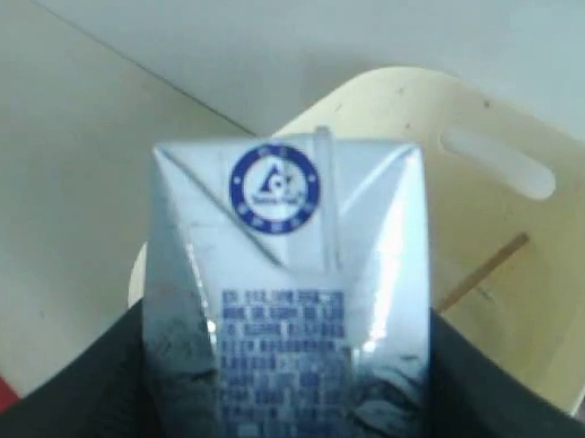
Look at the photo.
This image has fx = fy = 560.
3D distance between pixel (x=239, y=203) and pixel (x=24, y=152) - 441 mm
farther from camera (pixel (x=553, y=206) vs pixel (x=54, y=86)) - pixel (x=54, y=86)
range pixel (x=54, y=86) to pixel (x=22, y=29) - 103 mm
